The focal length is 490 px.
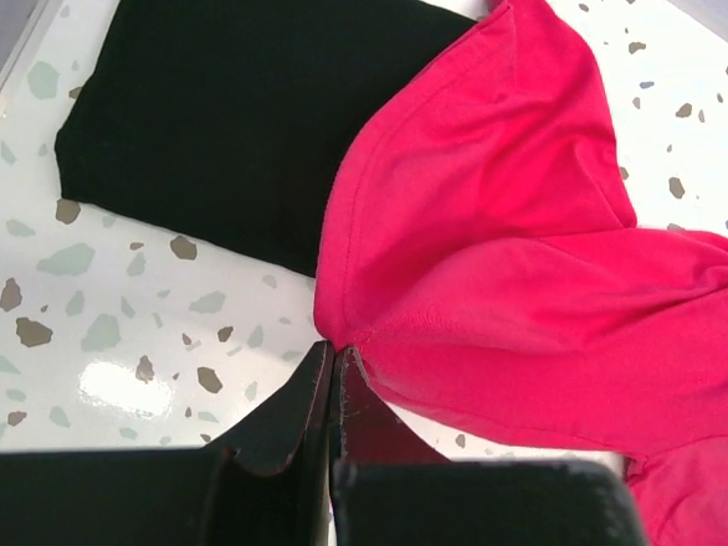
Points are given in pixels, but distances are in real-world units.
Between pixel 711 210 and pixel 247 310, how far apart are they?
16.61 inches

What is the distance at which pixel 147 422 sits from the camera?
1.053 feet

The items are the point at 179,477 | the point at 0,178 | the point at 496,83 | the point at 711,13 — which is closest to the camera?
the point at 179,477

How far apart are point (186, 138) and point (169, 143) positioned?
1.1cm

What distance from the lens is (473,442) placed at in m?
0.382

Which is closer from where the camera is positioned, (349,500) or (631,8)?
(349,500)

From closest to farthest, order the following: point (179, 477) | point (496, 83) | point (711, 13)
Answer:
point (179, 477) < point (496, 83) < point (711, 13)

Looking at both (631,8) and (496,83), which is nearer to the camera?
(496,83)

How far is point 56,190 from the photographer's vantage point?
0.307 m

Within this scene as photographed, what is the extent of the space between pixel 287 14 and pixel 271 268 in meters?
0.175

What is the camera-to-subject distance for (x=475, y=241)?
14.42 inches

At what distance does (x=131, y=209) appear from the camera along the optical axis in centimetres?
30.8

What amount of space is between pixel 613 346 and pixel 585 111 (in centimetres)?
18.7

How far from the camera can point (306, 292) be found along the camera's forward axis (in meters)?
0.348

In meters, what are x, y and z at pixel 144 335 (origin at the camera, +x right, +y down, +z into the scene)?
(-0.146, 0.042, 0.321)

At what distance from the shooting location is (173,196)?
312mm

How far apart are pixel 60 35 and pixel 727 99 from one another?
1.810ft

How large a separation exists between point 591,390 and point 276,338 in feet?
0.820

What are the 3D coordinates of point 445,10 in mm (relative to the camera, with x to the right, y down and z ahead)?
(60, -194, 356)

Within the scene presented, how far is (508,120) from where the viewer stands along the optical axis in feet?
1.213

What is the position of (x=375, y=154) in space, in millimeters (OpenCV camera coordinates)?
(8, -80, 326)

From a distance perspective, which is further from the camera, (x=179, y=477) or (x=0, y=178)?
(x=0, y=178)

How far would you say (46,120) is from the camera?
306 mm
